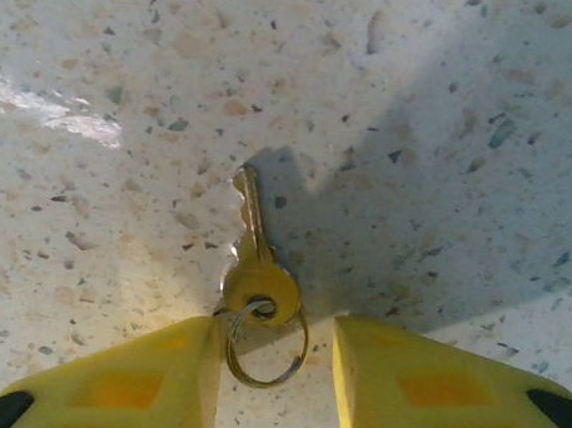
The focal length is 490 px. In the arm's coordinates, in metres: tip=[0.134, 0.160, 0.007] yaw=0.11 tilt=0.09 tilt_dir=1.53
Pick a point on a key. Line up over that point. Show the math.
Key: at (257, 253)
Where the gripper would land: (275, 338)
Offset right in the image: about -0.003 m
Offset up in the image: about 0.019 m
Image right, in the arm's axes = (cos(yaw), sin(yaw)) = (cos(0.11), sin(0.11)) = (0.994, 0.110)
Image up, in the arm's axes = (-sin(yaw), cos(yaw)) = (-0.110, 0.994)
Move = offset right * image right + offset up * image up = -0.003 * (0.994, 0.110) + 0.019 * (-0.110, 0.994) = (-0.005, 0.019) m
New position = tip + move = (0.134, 0.160) + (-0.005, 0.019) = (0.129, 0.179) m
Length of the move = sqrt((-0.005)^2 + 0.019^2) = 0.01965 m
Lined up before moving (within 0.02 m)? 0.01965 < 0.02, so yes
